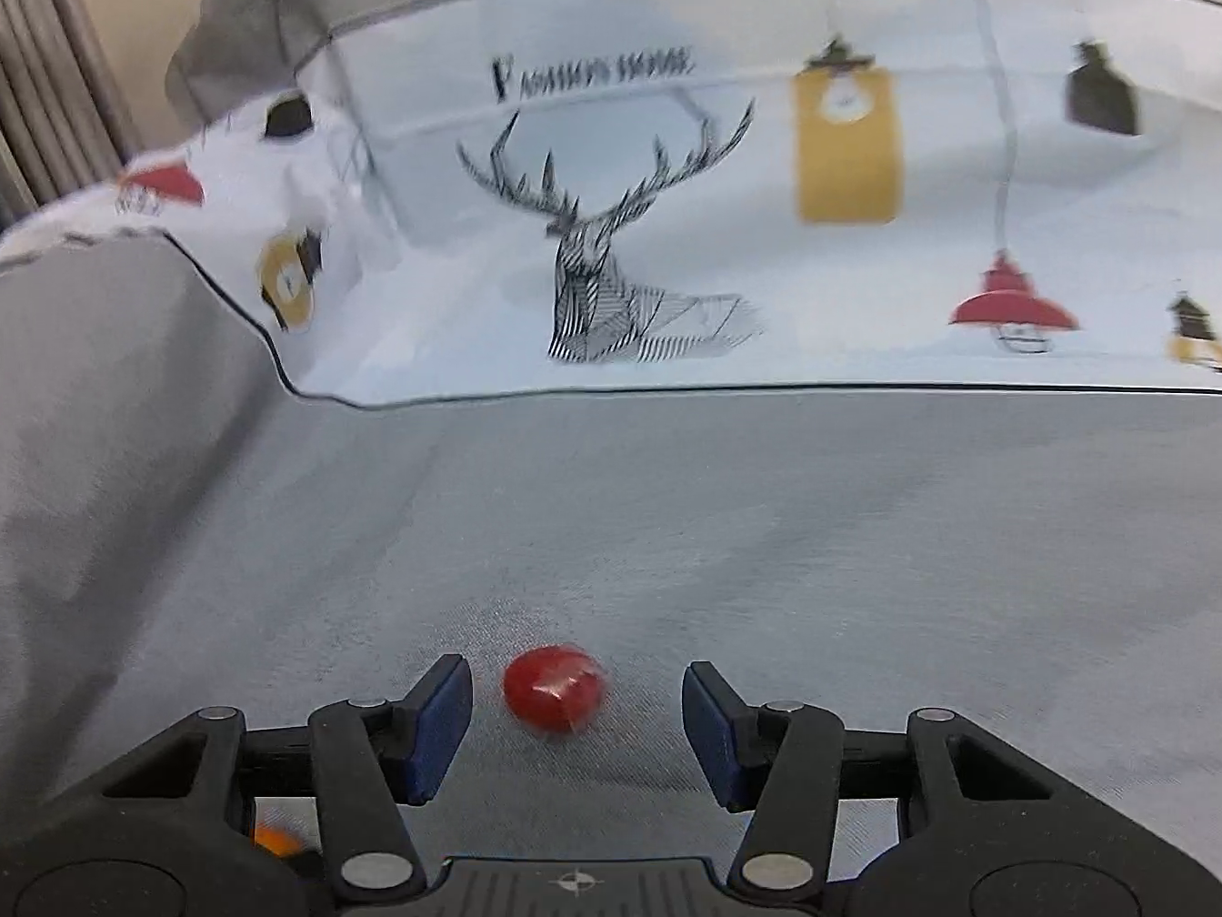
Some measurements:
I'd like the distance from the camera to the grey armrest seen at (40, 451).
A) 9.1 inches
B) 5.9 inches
A) 9.1 inches
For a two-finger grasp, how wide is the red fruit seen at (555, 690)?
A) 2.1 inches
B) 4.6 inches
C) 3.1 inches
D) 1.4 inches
D) 1.4 inches
